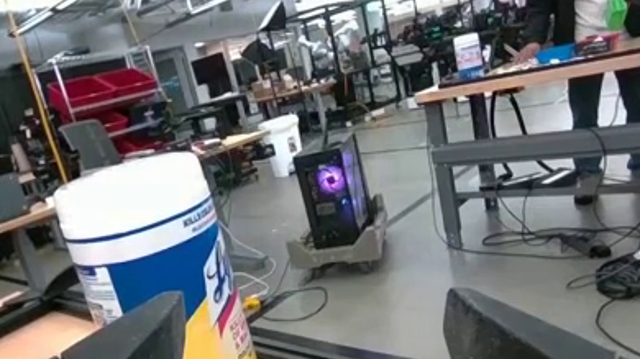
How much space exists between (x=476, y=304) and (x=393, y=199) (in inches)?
141.13

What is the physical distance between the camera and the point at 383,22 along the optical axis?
4981mm

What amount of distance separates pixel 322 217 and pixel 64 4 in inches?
114.32

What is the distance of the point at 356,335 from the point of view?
6.908 feet

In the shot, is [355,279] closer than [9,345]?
No

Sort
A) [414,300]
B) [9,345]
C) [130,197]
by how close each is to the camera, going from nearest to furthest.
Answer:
[130,197]
[9,345]
[414,300]

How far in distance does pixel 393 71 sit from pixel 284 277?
9.335 ft

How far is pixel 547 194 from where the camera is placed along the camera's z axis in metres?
2.545

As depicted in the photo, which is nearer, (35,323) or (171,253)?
(171,253)

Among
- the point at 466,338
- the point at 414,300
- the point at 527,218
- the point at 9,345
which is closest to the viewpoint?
the point at 466,338

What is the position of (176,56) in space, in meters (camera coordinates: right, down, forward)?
(-1.293, -1.098, 4.725)

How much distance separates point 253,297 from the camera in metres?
2.520

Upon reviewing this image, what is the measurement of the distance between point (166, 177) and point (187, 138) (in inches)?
135.40

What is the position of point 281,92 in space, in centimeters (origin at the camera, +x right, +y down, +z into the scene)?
(-35.1, -75.1, 469.1)

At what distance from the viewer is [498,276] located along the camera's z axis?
2.393m

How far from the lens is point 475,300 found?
0.098 metres

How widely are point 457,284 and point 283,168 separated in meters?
1.886

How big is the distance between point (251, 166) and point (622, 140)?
279.9 centimetres

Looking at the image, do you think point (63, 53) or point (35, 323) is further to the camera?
point (63, 53)

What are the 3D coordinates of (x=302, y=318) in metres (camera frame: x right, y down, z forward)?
(-0.080, 0.616, 2.318)

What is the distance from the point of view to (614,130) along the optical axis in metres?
2.064

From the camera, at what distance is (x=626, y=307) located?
1995 millimetres

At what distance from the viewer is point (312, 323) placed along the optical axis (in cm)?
225.6
